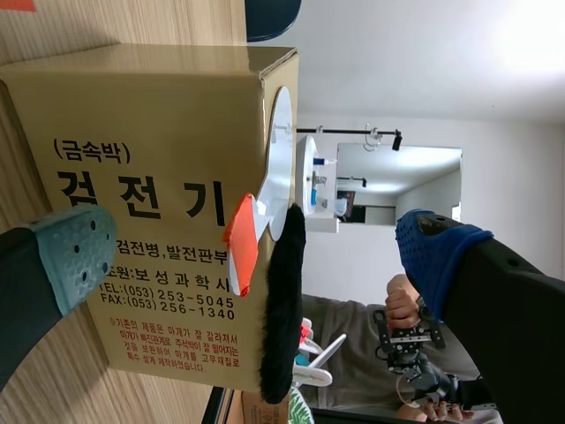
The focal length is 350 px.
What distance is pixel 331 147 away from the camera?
251.2 cm

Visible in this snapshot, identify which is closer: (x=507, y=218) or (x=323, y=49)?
(x=323, y=49)

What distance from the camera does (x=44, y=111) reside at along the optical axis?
5.13 inches

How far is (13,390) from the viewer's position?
0.477 ft

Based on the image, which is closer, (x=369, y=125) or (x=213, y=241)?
(x=213, y=241)

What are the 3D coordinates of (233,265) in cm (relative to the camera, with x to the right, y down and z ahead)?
(-1.5, 1.5, 9.4)

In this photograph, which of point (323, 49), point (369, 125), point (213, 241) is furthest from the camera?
point (369, 125)

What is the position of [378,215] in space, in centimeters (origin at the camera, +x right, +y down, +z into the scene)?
(70.3, 4.8, 269.1)

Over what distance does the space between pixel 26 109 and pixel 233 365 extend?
0.152 meters

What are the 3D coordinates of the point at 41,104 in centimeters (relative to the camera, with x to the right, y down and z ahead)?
(-9.4, -4.0, 12.9)

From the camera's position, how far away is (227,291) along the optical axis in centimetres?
16.2

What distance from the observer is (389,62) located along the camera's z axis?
176.1 centimetres

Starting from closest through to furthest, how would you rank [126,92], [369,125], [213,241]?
[126,92] < [213,241] < [369,125]

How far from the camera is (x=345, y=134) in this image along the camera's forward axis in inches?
96.54

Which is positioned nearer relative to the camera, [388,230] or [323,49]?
[323,49]

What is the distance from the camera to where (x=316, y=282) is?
2466 millimetres

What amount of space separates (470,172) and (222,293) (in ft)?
8.375

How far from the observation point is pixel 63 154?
0.454 ft

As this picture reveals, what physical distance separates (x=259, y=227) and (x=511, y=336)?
7.9 cm

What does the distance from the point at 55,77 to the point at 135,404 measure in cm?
22.5

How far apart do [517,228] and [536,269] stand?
8.739 feet

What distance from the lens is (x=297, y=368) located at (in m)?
0.643

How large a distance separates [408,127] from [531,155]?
830 millimetres
